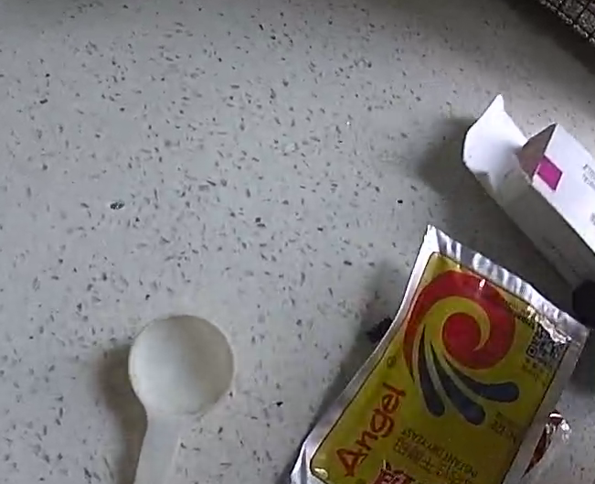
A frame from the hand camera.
- The spot at (531, 314) is how far from the camera, in inches?
= 7.2
- What's the distance from my viewpoint to the spot at (403, 330), in inches?
= 7.1
- Judging by depth only, is the spot at (179, 343) nearer to the viewer than the spot at (511, 159)?
= yes
- Give me the direct distance from the spot at (428, 342) to the spot at (531, 314). [inches]
= 1.6
